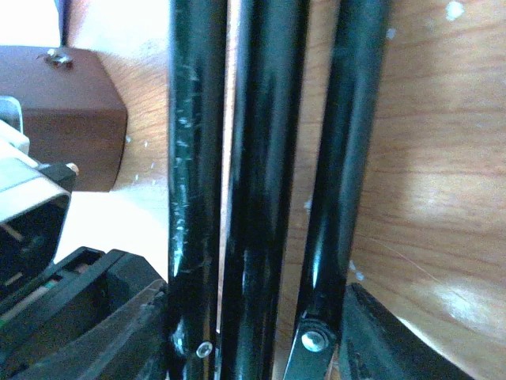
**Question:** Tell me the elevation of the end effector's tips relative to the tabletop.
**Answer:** 3.1 centimetres.

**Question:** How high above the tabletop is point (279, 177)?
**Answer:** 3.4 centimetres.

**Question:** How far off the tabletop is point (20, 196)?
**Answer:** 8.2 centimetres.

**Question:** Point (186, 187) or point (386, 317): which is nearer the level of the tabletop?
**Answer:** Point (386, 317).

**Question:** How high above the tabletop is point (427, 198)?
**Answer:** 0.0 centimetres.

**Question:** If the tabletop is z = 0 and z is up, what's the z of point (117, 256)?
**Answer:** 4.4 centimetres.

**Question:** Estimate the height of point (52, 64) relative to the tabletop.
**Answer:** 3.7 centimetres.

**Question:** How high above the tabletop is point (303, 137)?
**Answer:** 0.0 centimetres.

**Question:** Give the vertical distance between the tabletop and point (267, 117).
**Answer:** 3.7 centimetres.

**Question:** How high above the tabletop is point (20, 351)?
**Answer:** 8.8 centimetres.

